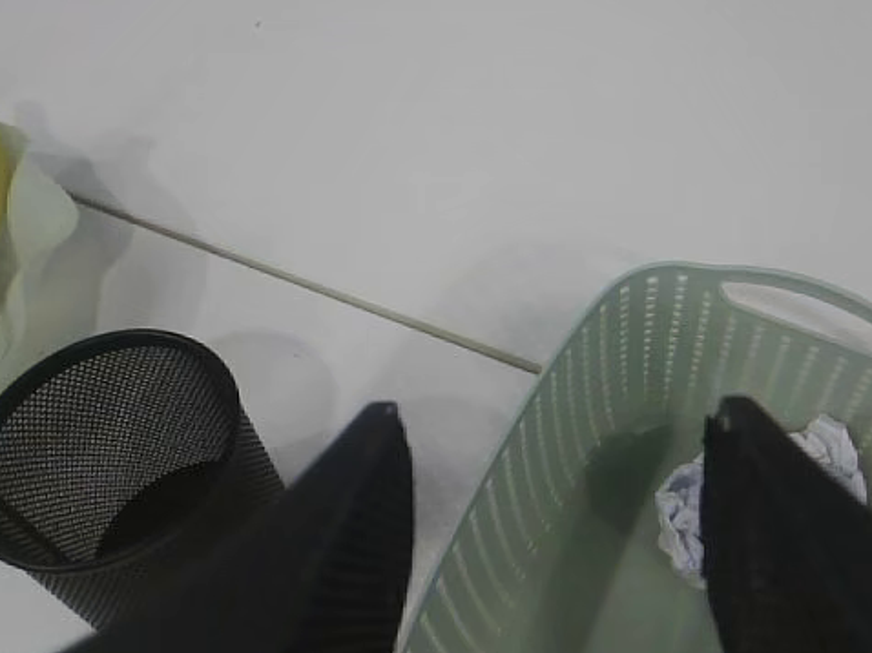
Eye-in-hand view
What is the fingertip distance to the basket at x=553, y=604?
Answer: 251mm
